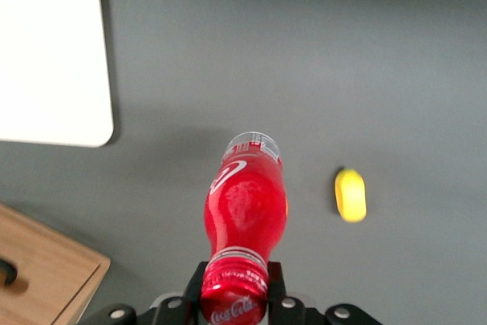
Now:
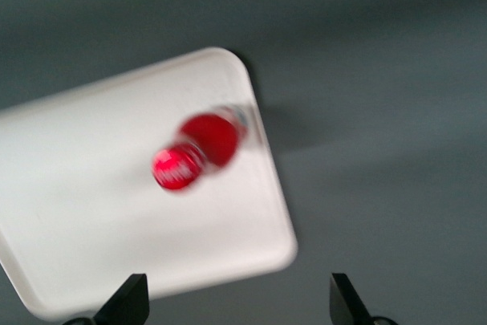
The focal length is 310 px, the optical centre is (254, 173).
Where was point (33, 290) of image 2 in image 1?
out of view
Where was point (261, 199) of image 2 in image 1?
[93, 87]
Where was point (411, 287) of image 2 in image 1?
[194, 196]
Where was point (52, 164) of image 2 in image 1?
out of view
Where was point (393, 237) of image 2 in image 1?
[187, 152]
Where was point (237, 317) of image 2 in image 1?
[59, 178]
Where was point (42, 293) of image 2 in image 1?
out of view
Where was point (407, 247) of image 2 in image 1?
[197, 163]
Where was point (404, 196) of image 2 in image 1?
[201, 123]
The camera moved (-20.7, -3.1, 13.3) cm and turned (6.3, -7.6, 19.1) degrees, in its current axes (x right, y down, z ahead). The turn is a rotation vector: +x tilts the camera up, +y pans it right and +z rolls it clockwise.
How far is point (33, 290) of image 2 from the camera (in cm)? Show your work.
Match in image 1: out of view, so can't triangulate
Depth: about 41.4 cm
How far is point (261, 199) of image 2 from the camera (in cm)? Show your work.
Match in image 1: (93, 87)
Lens distortion: small
Without the rotation = (93, 87) rotated by (-6.3, 7.6, -19.1) degrees = (131, 172)
Parallax in x = 131 - 261 = -130 px
Pixels from centre = 131 - 254 = -123 px
Depth = (focal length * move right - pixels from centre * move ahead) / parallax = (310 * (-20.7) - (-123) * 13.3) / (-130) = (-6417 - (-1635.9)) / (-130) = -4781.1 / (-130) = 36.8 cm
